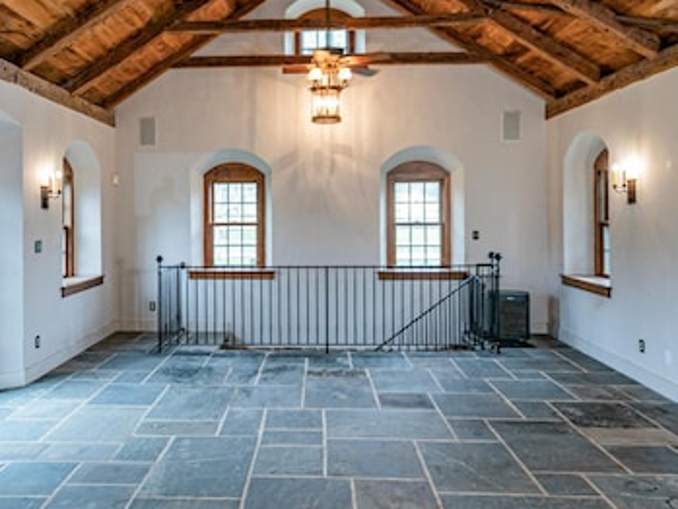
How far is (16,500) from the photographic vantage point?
3063 mm

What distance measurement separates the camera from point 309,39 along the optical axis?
24.5 feet

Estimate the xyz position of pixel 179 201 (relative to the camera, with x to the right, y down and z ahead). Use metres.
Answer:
(-2.18, -0.73, 7.46)

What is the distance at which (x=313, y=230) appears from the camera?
757cm

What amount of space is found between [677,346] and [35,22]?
6.14 meters

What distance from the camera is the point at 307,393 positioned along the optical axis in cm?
510

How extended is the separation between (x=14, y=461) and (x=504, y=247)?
20.1 feet

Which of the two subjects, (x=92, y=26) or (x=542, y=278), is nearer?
(x=92, y=26)

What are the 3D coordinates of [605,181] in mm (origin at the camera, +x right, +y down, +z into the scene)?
(3171, -888, 7097)

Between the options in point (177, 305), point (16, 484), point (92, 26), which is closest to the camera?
point (16, 484)

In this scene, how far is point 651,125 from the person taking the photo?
17.5 ft

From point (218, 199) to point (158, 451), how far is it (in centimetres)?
470

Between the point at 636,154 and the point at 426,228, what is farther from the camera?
the point at 426,228

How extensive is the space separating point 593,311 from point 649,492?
3.41m

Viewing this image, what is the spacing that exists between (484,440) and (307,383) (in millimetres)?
1829

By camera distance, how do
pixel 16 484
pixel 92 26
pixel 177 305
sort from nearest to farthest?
pixel 16 484, pixel 92 26, pixel 177 305

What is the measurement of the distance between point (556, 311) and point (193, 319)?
4.79m

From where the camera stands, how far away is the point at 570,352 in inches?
266

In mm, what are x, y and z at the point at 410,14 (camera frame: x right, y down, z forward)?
(877, -3018, 7113)

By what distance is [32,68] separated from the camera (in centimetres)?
504

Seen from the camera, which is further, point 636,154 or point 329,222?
point 329,222

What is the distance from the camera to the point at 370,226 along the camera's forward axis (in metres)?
7.57

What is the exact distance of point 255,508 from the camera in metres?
3.09
